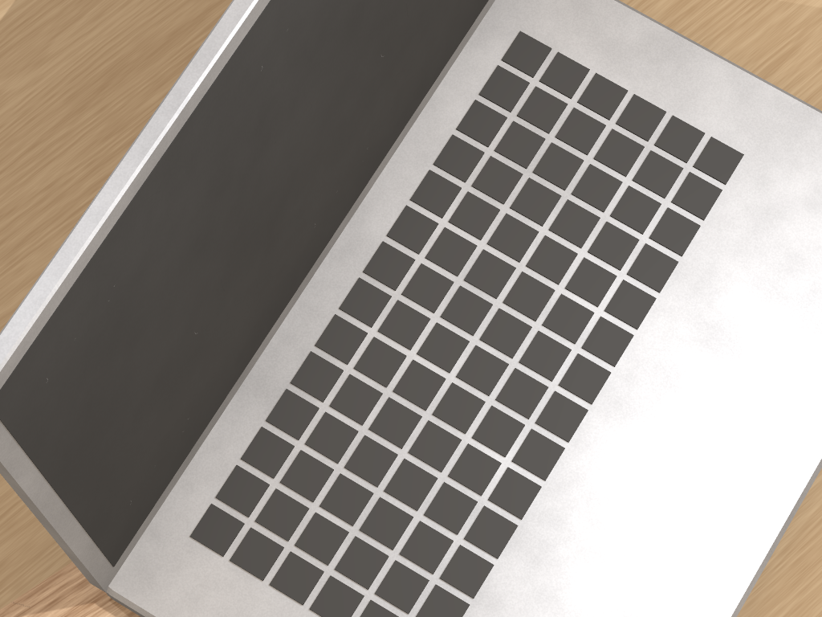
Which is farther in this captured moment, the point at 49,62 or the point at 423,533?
the point at 49,62

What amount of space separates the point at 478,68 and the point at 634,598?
24.0 centimetres

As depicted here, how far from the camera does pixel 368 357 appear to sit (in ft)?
3.259

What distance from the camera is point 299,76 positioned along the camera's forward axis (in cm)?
88.8

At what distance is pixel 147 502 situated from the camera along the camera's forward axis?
956 mm

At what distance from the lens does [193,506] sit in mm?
974

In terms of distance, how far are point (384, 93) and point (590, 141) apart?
102mm

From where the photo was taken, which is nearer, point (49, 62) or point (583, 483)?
point (583, 483)

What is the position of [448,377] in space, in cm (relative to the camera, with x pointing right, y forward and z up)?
(1.5, 99.2, -2.8)

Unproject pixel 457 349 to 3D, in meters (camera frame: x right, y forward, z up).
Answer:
(0.019, 0.995, -0.017)

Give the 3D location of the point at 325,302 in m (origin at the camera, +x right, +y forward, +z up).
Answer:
(-0.036, 1.002, 0.003)

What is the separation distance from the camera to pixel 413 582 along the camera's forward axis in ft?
3.160

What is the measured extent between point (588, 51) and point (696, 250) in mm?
101

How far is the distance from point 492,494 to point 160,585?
0.456 feet

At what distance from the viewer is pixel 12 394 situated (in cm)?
79.5

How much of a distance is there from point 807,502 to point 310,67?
0.920 feet

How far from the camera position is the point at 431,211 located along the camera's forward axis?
1014mm

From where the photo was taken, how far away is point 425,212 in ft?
3.331

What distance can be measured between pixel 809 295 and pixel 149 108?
295mm

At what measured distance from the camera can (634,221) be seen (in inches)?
39.90
